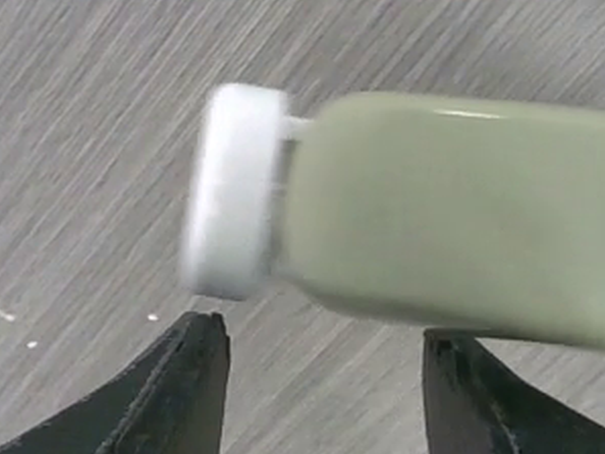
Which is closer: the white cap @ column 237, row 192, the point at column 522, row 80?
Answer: The white cap @ column 237, row 192 sits closer.
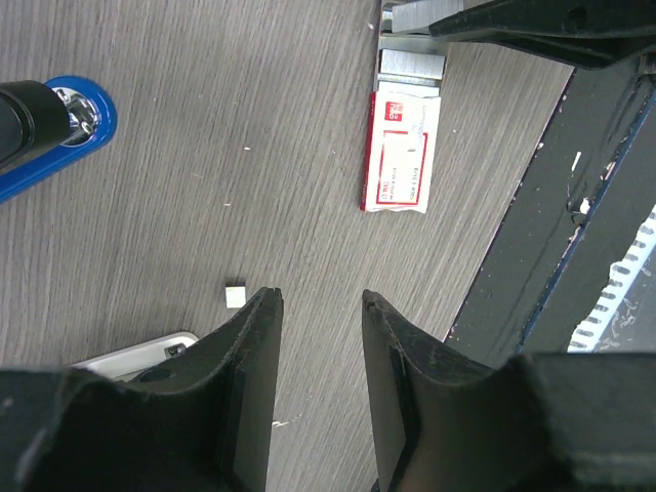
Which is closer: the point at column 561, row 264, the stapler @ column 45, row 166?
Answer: The stapler @ column 45, row 166 sits closer.
